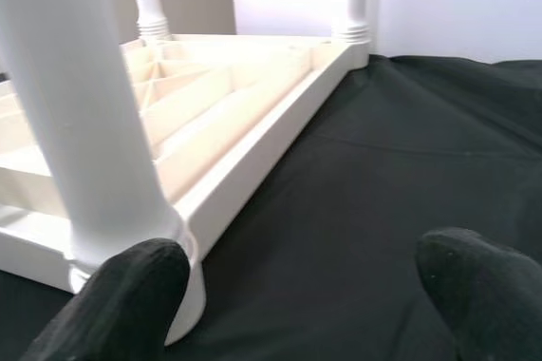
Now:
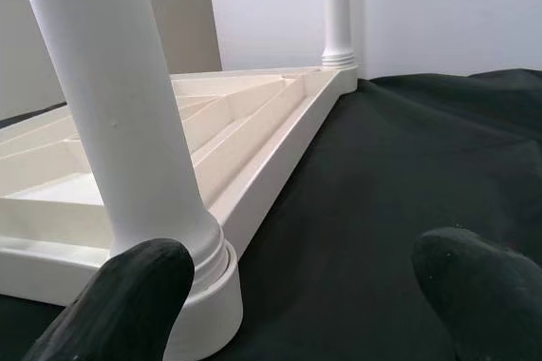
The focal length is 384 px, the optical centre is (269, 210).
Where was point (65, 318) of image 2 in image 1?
on the gripper
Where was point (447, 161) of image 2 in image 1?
[447, 162]
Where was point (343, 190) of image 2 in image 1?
[324, 187]
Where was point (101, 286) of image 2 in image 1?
on the gripper
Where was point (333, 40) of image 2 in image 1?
[347, 11]
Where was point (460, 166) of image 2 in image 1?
[461, 169]
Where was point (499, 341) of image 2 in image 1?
on the gripper
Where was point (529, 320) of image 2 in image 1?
on the gripper
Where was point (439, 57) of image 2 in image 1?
[460, 38]
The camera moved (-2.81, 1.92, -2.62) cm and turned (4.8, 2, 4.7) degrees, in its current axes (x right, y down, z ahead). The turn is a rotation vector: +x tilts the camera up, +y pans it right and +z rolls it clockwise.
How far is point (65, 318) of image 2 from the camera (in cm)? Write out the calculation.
Match in image 1: it moves with the camera, so can't triangulate
Depth ≈ 6.5 cm
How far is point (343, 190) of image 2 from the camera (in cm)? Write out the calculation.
Match in image 1: (324, 187)
Lens distortion: small
Without the rotation = (324, 187) rotated by (-4.8, -2, -4.7) degrees = (310, 215)
Shift in x = 310 - 343 = -33 px
Pixels from centre = 310 - 269 = 41 px
Depth = (focal length * move right - pixels from centre * move ahead) / shift = (384 * (-2.81) - 41 * (-2.62)) / (-33) = (-1079.04 - (-107.42)) / (-33) = -971.62 / (-33) = 29.4 cm
